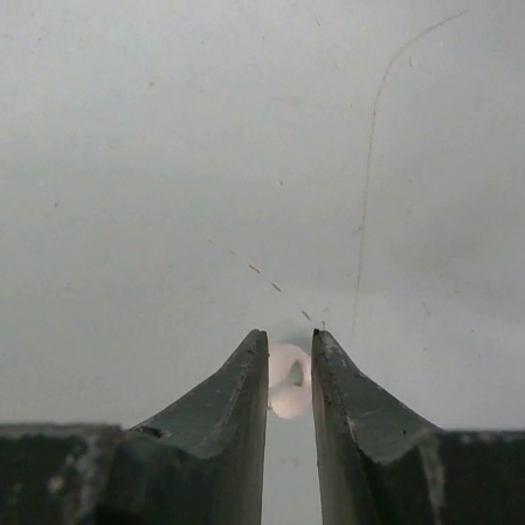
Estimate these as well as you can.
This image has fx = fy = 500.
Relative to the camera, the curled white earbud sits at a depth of 20 centimeters.
